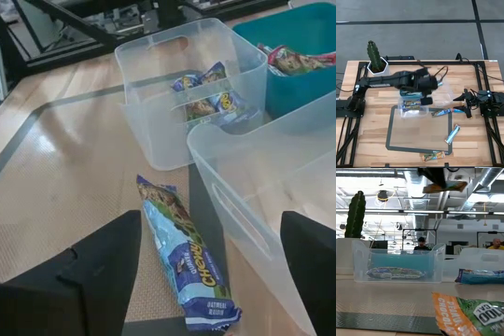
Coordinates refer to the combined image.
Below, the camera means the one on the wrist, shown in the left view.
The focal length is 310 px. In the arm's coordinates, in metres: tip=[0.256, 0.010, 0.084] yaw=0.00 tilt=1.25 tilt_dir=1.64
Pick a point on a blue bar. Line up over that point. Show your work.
Blue bar: pixel (187, 257)
Spot straight below the gripper: (236, 330)
Offset right in the picture ~ -0.024 m
Offset up in the picture ~ 0.041 m
Picture right, in the arm's axes = (cos(yaw), sin(yaw)) = (cos(0.00), sin(0.00)) = (1.000, 0.000)
Picture up, in the arm's axes = (-sin(yaw), cos(yaw)) = (0.000, 1.000)
Move = offset right * picture right + offset up * picture up = -0.024 * (1.000, 0.000) + 0.041 * (0.000, 1.000) = (-0.024, 0.041) m
New position = tip + move = (0.256, 0.010) + (-0.024, 0.041) = (0.232, 0.051) m
Length of the move = sqrt((-0.024)**2 + 0.041**2) = 0.048 m
Already lined up (within 0.02 m)? 0.048 >= 0.02, so no
